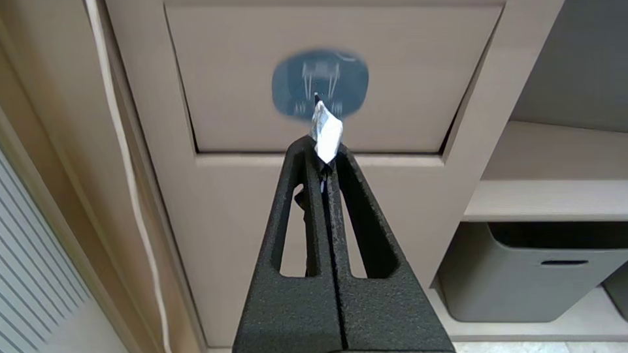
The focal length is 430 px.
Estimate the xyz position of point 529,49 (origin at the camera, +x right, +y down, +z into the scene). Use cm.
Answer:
(19.2, -11.4, 39.6)

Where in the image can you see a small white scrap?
(327, 131)

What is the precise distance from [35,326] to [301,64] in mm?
349

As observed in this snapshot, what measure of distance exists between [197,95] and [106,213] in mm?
168

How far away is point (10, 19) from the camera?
283mm

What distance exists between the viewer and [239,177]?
1.598 feet

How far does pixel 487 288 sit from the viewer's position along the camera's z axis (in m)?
0.776

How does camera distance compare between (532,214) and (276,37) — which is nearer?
(276,37)

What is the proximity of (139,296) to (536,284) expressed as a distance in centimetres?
65.2

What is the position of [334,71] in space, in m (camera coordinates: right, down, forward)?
(0.018, -0.099, 0.404)

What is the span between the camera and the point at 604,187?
0.643 m

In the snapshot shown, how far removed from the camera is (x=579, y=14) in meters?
0.582

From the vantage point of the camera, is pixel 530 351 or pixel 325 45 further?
pixel 530 351

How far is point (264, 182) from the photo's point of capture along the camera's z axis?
496 millimetres

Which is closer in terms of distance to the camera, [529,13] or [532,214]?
[529,13]

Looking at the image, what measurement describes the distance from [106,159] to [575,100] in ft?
2.227

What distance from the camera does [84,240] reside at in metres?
0.433

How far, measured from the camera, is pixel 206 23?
0.351m
